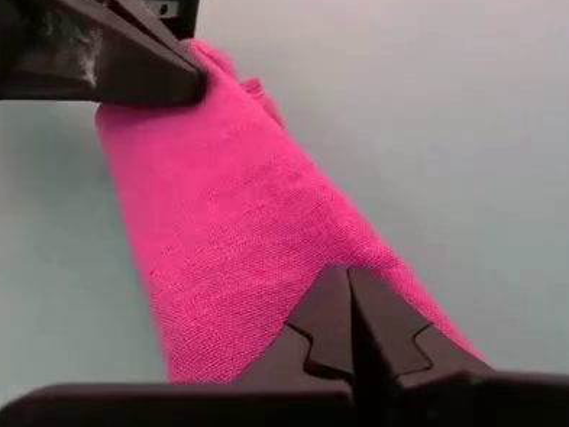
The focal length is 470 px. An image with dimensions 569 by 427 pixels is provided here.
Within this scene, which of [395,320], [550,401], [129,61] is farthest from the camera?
[129,61]

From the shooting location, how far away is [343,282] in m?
0.09

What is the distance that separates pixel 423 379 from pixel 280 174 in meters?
0.10

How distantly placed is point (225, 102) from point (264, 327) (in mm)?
91

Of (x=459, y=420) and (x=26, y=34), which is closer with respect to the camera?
(x=459, y=420)

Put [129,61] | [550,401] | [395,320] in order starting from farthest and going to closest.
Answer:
[129,61] > [395,320] > [550,401]

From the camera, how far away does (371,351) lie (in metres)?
0.07

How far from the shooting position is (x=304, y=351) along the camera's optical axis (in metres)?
0.07

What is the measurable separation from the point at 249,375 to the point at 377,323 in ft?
0.08

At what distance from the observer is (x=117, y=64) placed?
18.3 cm

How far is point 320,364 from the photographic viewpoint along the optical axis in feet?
0.21

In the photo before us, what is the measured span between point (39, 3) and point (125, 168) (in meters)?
0.07

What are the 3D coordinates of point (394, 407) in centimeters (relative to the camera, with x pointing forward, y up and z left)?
(6.3, -2.6, -1.5)

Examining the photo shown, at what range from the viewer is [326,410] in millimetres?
35

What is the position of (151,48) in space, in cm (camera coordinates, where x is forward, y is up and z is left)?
(17.5, 6.2, 5.0)

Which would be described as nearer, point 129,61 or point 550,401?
point 550,401

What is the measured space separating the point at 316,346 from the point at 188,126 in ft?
0.43

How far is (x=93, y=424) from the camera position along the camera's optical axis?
3.5 cm

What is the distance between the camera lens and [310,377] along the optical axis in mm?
60

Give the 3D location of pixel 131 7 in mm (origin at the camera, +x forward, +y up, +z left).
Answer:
(183, 81, 60)

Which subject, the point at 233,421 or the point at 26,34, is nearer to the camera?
the point at 233,421

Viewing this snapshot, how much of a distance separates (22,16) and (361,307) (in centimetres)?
18.7

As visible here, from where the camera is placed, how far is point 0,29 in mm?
186
